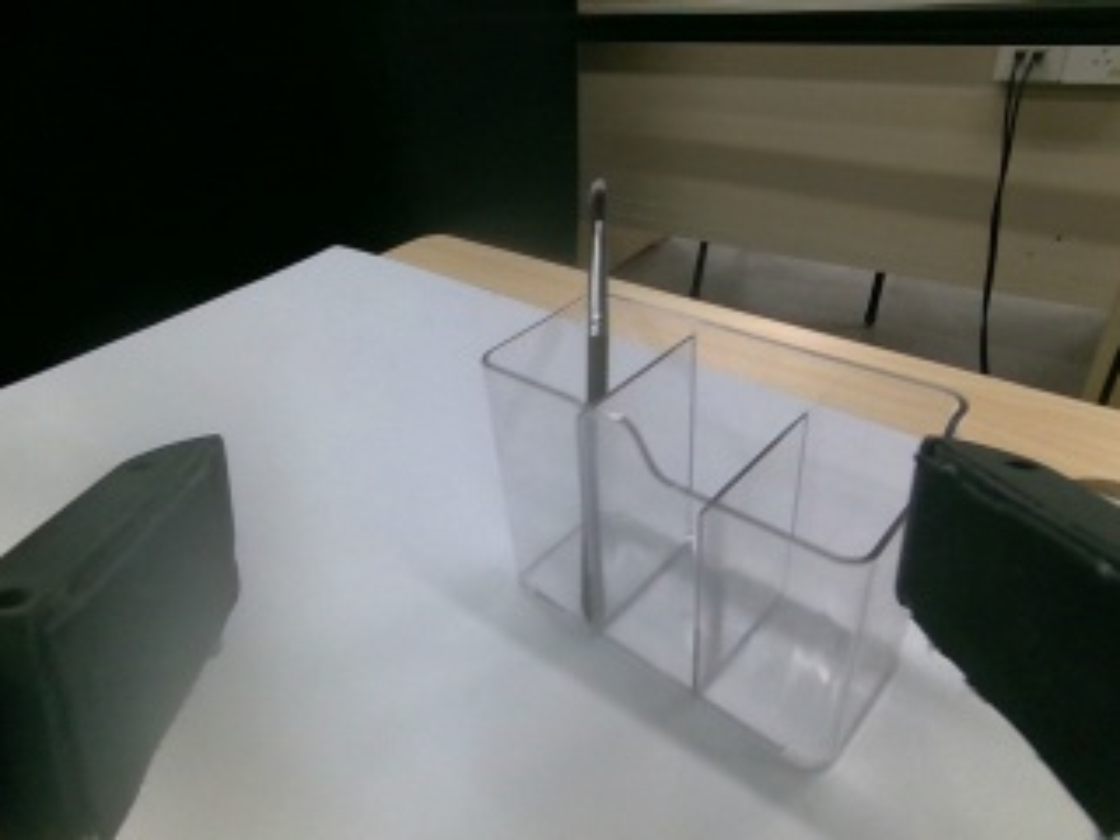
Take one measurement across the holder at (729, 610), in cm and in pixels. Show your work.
Actual span ≈ 11.1 cm
Edge pixels: (647, 660), (739, 333)
Span in the image = √((739 − 647)² + (660 − 333)²) = 340 px
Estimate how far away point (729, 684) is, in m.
0.229
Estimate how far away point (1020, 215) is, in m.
1.199
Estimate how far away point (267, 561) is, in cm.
32.7
